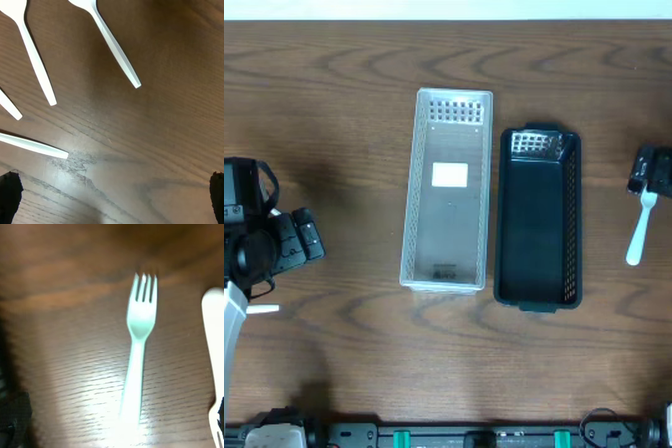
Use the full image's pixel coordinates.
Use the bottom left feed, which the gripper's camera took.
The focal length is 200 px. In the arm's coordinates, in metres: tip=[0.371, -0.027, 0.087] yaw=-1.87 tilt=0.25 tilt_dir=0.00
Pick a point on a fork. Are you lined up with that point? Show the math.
Fork: at (140, 330)
Where the gripper would land: (131, 350)
Error right in the image ≈ 0.008 m
Error up in the image ≈ 0.019 m
Image right, in the arm's axes = (cos(yaw), sin(yaw)) = (cos(-1.87), sin(-1.87)) = (-0.295, -0.956)
Image up, in the arm's axes = (-sin(yaw), cos(yaw)) = (0.956, -0.295)
Move = error right × image right + error up × image up = 0.008 × (-0.295, -0.956) + 0.019 × (0.956, -0.295) = (0.016, -0.013) m
Target = tip + move = (0.371, -0.027) + (0.016, -0.013) = (0.387, -0.040) m
Length of the move = √(0.016² + (-0.013)²) = 0.021 m
Lined up (within 0.02 m)? 0.021 ≥ 0.02, so no
